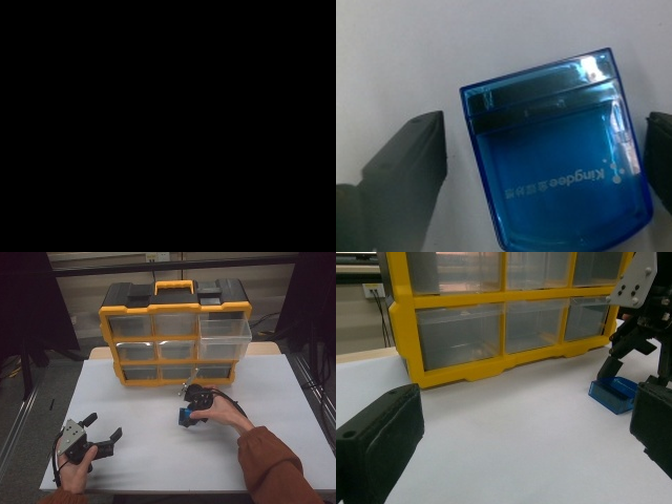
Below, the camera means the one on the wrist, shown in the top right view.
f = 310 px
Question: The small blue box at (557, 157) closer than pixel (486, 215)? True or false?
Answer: true

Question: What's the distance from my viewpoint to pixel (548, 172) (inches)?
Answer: 3.7

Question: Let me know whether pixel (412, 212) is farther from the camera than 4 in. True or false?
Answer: false

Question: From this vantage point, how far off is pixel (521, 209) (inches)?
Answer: 3.7

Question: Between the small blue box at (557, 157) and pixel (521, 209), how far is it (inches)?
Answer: 0.8

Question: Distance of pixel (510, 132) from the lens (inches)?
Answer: 3.8

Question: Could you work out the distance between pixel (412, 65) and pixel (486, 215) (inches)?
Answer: 2.6

